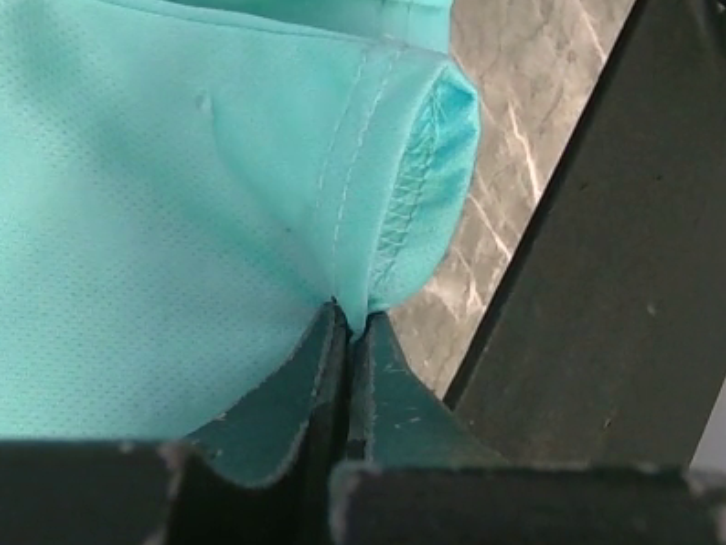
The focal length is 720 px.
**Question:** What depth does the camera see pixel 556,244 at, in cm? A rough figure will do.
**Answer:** roughly 23 centimetres

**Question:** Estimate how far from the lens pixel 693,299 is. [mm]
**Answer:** roughly 266 millimetres

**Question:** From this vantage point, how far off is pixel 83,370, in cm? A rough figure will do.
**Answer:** roughly 16 centimetres

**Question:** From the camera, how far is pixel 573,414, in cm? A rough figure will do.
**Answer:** roughly 24 centimetres

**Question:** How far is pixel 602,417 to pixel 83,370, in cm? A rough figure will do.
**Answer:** roughly 17 centimetres

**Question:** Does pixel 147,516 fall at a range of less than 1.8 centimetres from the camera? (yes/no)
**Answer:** no

